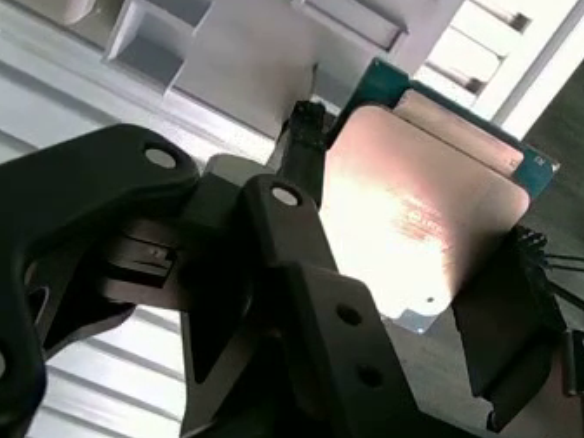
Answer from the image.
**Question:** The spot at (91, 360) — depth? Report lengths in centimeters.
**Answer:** That's 49.3 cm.

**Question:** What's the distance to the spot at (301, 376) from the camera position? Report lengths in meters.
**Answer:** I'd estimate 0.079 m.

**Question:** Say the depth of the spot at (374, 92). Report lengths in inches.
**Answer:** Looks like 5.3 in.

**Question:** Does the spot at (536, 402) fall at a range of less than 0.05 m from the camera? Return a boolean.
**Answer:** false

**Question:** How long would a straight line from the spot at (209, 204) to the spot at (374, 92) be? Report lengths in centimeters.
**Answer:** Approximately 4.4 cm.

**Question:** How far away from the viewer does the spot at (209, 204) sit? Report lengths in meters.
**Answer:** Maybe 0.109 m.

